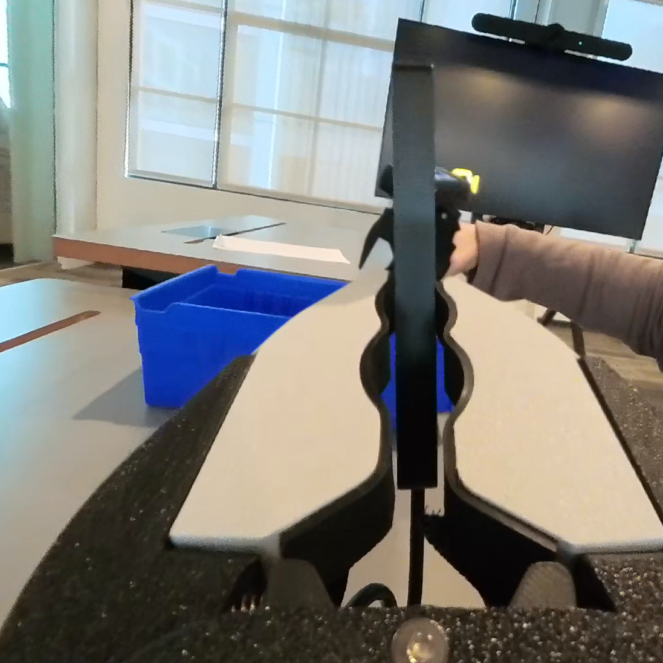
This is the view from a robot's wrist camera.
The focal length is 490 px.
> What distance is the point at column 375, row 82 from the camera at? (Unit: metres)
3.95 m
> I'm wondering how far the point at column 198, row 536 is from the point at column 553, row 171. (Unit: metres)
3.04 m
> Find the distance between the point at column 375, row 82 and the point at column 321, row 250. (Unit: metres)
3.33 m
